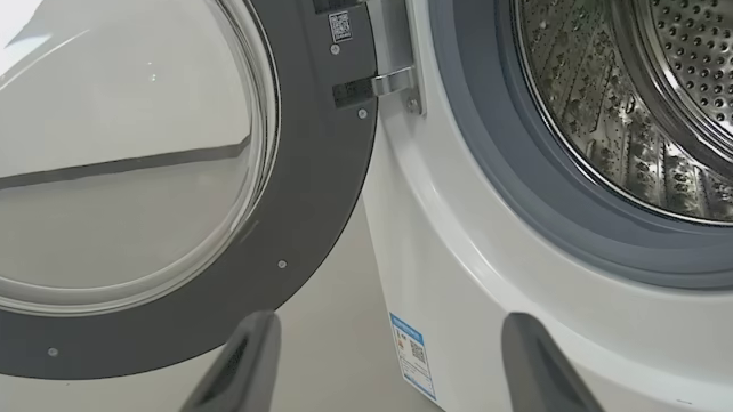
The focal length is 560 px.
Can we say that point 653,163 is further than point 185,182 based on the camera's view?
Yes

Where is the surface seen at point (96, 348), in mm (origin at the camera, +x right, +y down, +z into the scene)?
(-234, 123, 472)

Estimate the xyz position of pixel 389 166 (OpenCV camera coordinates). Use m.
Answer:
(0.021, -0.038, 0.552)

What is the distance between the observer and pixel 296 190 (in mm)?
489

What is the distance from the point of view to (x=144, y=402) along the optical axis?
33.12 inches

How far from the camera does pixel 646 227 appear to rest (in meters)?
0.39

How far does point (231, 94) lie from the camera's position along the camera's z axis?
0.44 m

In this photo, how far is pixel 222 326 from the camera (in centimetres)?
50.6

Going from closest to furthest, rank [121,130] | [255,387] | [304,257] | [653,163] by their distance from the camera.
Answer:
[255,387]
[121,130]
[304,257]
[653,163]

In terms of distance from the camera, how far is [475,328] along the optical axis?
0.53 meters

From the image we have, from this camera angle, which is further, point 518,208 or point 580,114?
point 580,114

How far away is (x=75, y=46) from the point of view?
1.281 ft

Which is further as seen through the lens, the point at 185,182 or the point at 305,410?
the point at 305,410

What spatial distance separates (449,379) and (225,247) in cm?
30.3

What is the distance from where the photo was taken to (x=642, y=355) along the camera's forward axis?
390 millimetres

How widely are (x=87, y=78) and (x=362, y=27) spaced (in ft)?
0.69

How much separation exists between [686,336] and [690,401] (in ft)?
0.14

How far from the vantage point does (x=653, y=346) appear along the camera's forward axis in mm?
380

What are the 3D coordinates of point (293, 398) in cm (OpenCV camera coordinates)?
(-10.7, 27.8, 78.3)

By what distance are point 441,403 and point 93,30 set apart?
52.1cm

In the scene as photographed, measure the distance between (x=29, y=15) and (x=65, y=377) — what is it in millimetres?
291

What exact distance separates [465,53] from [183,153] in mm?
231

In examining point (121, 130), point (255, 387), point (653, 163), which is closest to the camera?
point (255, 387)
